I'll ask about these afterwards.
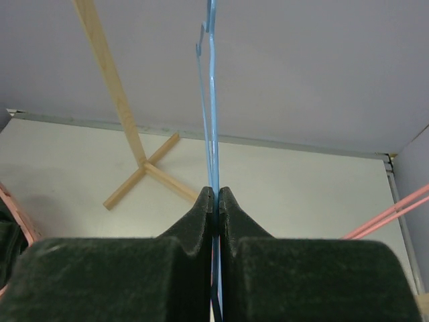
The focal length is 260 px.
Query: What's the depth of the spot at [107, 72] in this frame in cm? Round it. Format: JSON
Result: {"answer_cm": 43}
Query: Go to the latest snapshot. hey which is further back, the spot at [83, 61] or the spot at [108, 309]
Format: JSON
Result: {"answer": "spot at [83, 61]"}
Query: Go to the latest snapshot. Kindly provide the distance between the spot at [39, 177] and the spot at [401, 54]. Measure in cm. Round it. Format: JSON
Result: {"answer_cm": 90}
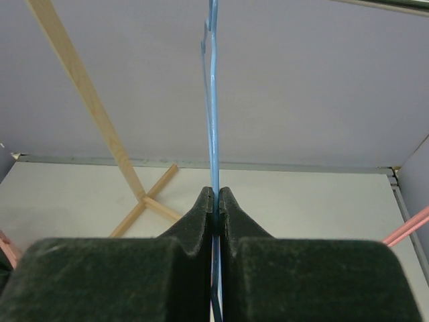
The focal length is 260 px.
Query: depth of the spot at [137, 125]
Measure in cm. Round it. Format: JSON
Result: {"answer_cm": 70}
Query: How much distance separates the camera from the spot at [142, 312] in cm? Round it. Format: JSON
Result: {"answer_cm": 3}
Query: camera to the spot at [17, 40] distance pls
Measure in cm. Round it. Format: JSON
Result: {"answer_cm": 54}
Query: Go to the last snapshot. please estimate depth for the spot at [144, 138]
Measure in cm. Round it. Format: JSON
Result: {"answer_cm": 74}
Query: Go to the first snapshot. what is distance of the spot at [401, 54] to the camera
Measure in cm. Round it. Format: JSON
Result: {"answer_cm": 53}
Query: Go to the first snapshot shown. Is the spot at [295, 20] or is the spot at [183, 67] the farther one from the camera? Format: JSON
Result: {"answer": "spot at [183, 67]"}
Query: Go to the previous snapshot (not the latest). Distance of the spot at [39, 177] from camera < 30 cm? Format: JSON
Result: {"answer": false}
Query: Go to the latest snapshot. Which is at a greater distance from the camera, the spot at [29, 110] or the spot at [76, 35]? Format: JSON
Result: {"answer": "spot at [29, 110]"}
